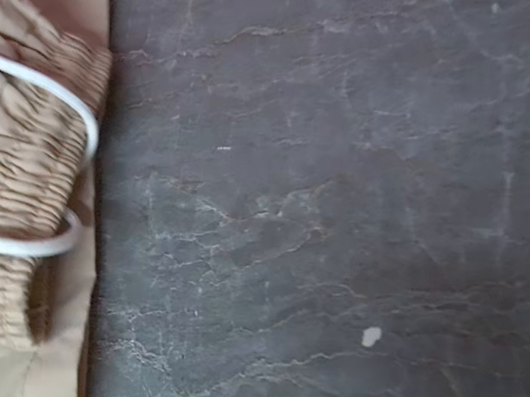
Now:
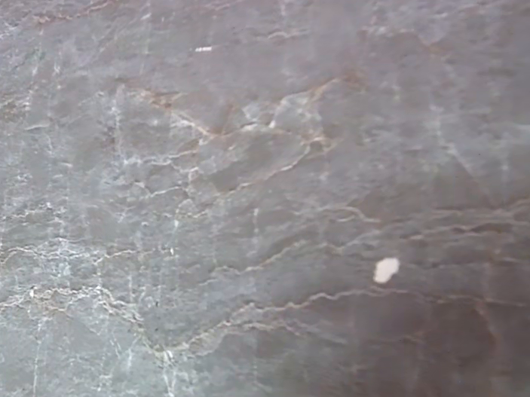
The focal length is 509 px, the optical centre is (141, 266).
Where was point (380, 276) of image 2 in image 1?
[366, 341]
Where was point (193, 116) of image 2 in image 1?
[214, 202]
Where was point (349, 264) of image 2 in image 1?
[342, 331]
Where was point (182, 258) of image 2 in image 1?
[204, 319]
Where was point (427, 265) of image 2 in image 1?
[403, 334]
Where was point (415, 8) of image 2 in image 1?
[393, 130]
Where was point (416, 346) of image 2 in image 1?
out of view
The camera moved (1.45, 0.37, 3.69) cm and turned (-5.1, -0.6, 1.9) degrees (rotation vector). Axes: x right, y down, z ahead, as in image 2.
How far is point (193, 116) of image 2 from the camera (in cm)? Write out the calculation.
Match in image 1: (214, 202)
Lens distortion: small, but non-square pixels can throw off triangulation
Depth by eye ≈ 18.2 cm
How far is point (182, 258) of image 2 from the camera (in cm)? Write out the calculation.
Match in image 1: (204, 319)
Lens distortion: small
Corrected for the turn = (204, 319) rotated by (5.1, 0.6, -1.9) degrees = (210, 271)
Shift in x = 210 - 182 = 28 px
Pixels from centre = 210 - 141 = 69 px
Depth = (focal length * move right - pixels from centre * move ahead) / shift = (509 * 1.45 - 69 * 3.69) / 28 = (738.05 - 254.61) / 28 = 483.44 / 28 = 17.3 cm
